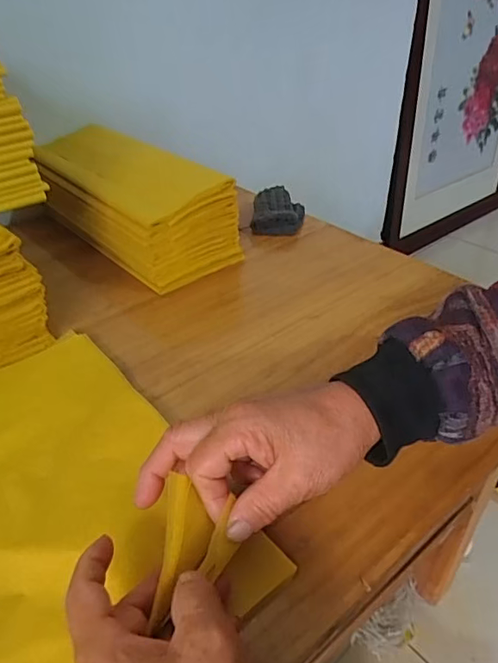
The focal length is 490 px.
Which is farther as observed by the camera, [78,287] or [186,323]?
[78,287]

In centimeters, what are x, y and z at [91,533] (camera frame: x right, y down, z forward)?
(-9.7, 12.4, 29.9)

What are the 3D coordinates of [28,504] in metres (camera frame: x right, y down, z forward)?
(-0.142, 0.112, 0.313)

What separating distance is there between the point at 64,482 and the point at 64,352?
149 mm

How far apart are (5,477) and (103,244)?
0.33 m

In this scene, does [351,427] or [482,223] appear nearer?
[351,427]

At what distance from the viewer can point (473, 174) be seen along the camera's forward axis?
64.26 inches

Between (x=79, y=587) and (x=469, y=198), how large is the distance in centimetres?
177.2

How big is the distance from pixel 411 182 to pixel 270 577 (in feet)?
4.57

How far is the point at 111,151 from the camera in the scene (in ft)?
2.05

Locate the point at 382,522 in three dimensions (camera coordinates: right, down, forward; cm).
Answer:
(8.6, 12.3, 31.3)

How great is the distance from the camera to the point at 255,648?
0.26m

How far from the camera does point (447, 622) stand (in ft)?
2.26

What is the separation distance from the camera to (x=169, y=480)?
0.28 m

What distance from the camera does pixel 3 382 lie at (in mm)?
408

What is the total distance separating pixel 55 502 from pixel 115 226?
32.6cm

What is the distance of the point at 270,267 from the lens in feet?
1.91

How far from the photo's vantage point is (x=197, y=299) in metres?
0.53

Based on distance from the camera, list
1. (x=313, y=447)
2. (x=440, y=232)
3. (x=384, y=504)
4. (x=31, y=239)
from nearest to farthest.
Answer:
(x=313, y=447) < (x=384, y=504) < (x=31, y=239) < (x=440, y=232)

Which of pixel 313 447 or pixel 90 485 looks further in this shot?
pixel 90 485

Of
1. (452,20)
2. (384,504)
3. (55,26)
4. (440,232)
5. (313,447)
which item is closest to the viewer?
(313,447)

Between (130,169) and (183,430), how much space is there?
39.4cm

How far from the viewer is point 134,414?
38.1 centimetres
